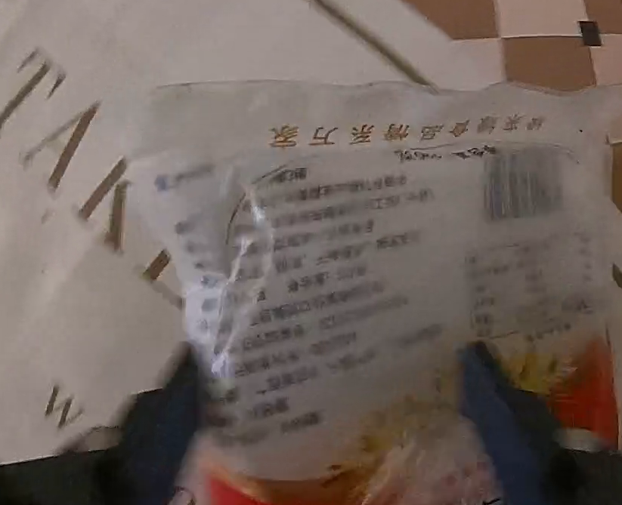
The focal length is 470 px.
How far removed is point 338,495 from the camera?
103 mm

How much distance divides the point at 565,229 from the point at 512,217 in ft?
0.07

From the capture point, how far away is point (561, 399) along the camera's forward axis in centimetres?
11.4

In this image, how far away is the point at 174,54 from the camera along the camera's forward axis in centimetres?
11.2

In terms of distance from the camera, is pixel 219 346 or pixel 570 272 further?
pixel 570 272

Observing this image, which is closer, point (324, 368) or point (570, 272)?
point (324, 368)

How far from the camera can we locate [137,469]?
0.07 m

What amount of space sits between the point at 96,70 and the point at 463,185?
10.4 cm

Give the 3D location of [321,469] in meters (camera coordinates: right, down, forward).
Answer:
(0.002, 0.054, 0.104)

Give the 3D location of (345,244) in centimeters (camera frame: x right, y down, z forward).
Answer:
(0.8, -0.2, 10.4)

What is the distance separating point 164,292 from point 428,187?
0.07m

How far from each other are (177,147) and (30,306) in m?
0.06

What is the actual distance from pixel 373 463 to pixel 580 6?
17.8cm

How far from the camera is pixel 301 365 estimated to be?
9.9 cm

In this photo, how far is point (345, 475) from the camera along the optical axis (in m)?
0.10

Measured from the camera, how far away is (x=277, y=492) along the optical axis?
4.01 inches

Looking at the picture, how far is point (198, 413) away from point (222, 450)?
0.043 feet

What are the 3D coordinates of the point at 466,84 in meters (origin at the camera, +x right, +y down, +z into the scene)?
(0.046, -0.050, 0.124)

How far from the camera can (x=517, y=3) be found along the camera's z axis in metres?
0.13

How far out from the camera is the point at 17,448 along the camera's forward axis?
0.10m
